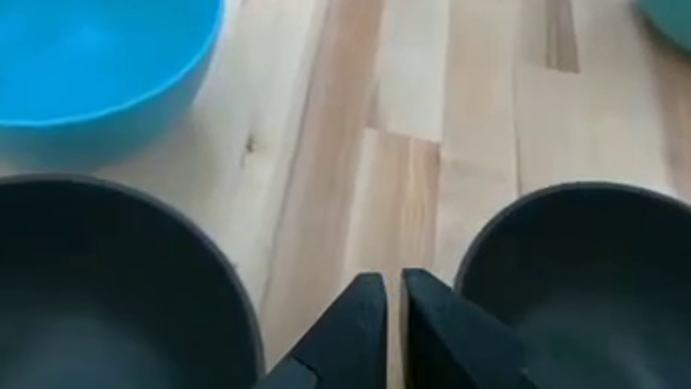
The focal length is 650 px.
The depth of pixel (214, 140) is 0.342 metres.
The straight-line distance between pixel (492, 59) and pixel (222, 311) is 0.264 metres.
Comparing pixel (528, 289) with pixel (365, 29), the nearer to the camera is pixel (528, 289).
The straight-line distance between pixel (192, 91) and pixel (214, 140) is 0.054 metres.
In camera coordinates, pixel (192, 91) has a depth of 0.291 metres.
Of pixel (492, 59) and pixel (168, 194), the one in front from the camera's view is pixel (168, 194).
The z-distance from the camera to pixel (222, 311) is 0.225 metres.
